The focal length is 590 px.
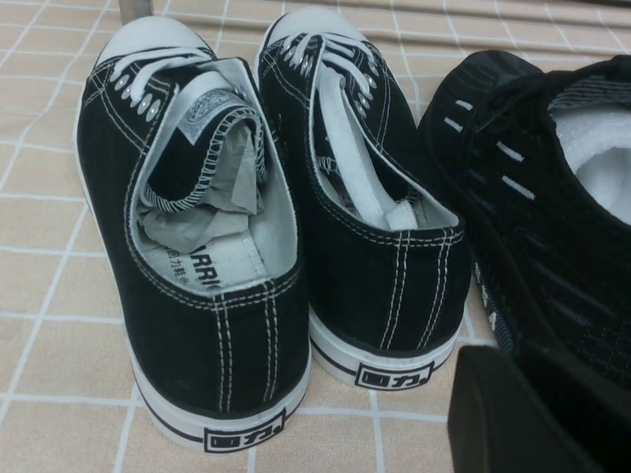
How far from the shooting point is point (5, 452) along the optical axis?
20.3 centimetres

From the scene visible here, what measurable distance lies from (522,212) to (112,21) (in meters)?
0.354

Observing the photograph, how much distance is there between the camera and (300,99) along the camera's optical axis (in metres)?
0.261

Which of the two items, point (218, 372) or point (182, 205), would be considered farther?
point (182, 205)

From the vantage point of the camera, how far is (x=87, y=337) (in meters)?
0.241

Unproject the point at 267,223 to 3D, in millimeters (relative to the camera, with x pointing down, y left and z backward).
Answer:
(-5, 20, -243)

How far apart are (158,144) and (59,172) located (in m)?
0.110

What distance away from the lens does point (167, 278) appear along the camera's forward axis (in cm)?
17.7

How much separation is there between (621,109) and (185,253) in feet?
0.616

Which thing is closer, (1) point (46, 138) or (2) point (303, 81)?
(2) point (303, 81)

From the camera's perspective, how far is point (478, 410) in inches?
3.94

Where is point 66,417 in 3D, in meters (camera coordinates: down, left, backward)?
(0.067, 0.092, -0.215)

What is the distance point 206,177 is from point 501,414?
163 mm

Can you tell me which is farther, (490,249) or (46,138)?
(46,138)

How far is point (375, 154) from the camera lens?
25.9 cm

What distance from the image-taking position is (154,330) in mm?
182

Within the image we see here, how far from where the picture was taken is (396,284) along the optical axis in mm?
202

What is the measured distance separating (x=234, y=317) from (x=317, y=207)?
6.4cm

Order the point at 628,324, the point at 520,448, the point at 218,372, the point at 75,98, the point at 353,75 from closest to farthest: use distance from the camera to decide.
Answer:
1. the point at 520,448
2. the point at 218,372
3. the point at 628,324
4. the point at 353,75
5. the point at 75,98

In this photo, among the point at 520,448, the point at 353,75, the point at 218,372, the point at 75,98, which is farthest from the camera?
the point at 75,98

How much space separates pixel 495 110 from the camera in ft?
0.931

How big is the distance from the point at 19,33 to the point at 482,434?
45.0 centimetres

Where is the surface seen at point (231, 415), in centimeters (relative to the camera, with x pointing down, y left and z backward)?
(5.9, 2.8, -19.4)
